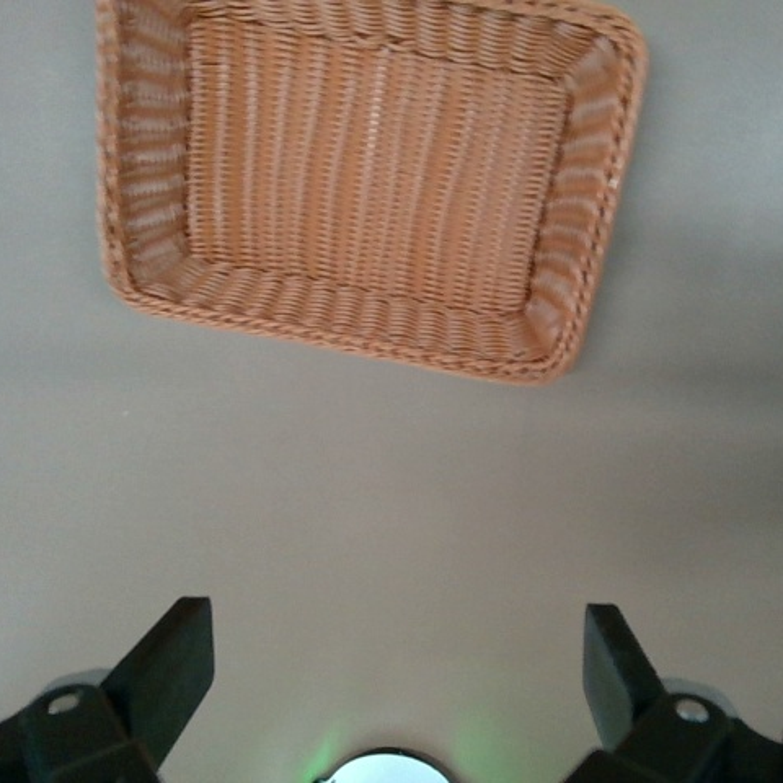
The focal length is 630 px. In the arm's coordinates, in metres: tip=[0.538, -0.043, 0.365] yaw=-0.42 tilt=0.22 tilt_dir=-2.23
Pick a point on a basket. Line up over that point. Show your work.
Basket: pixel (374, 178)
Where the gripper would land: (446, 355)
Error right in the picture ~ -0.056 m
Error up in the picture ~ 0.125 m
Picture right, in the arm's axes = (cos(yaw), sin(yaw)) = (cos(-0.42), sin(-0.42)) = (0.913, -0.408)
Picture up, in the arm's axes = (-sin(yaw), cos(yaw)) = (0.408, 0.913)
Move = error right * picture right + error up * picture up = -0.056 * (0.913, -0.408) + 0.125 * (0.408, 0.913) = (0.000, 0.137) m
Target = tip + move = (0.538, -0.043) + (0.000, 0.137) = (0.538, 0.094) m
Length of the move = sqrt(0.000**2 + 0.137**2) = 0.137 m
Lined up before moving (within 0.02 m)? 0.137 >= 0.02, so no
